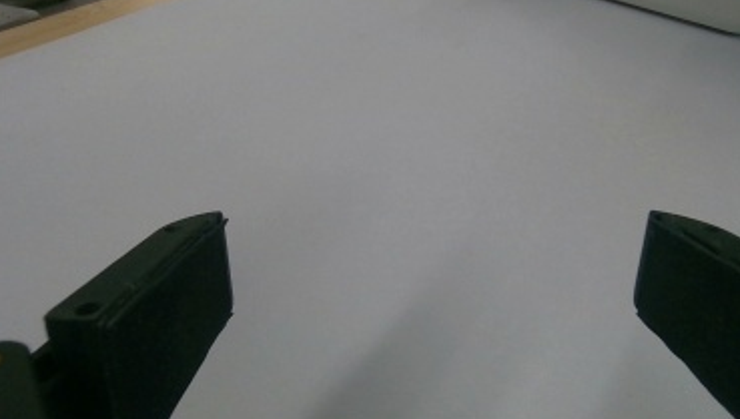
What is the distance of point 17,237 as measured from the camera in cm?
19.9

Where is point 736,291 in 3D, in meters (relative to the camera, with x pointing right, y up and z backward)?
(0.058, -0.013, -0.066)

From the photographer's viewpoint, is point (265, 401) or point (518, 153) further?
point (518, 153)

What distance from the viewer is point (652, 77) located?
0.898ft

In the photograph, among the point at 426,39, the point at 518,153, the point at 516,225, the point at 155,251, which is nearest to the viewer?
the point at 155,251

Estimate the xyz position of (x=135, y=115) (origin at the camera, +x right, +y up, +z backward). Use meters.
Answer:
(-0.136, 0.055, -0.257)

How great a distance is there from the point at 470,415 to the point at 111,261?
0.518 feet

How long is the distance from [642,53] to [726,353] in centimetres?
29.1

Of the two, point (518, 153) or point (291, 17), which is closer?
point (518, 153)

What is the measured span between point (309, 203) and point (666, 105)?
22.1cm

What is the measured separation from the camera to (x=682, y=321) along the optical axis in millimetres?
77

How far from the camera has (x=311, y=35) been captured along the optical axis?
1.038 feet

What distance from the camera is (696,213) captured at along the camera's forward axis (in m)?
0.198

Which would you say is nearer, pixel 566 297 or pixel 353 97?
pixel 566 297

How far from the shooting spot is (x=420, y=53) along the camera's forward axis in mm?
297

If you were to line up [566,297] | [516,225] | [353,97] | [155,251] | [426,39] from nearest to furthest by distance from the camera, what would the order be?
[155,251] → [566,297] → [516,225] → [353,97] → [426,39]

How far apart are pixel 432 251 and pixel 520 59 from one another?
175 mm

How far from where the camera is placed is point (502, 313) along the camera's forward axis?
0.168 m

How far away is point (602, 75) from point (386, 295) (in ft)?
0.707

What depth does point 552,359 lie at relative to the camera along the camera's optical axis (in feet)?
0.510

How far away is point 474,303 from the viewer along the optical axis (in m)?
0.171

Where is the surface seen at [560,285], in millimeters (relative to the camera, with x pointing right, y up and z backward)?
(78, -31, -175)

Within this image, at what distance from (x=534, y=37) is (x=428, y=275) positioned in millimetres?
222
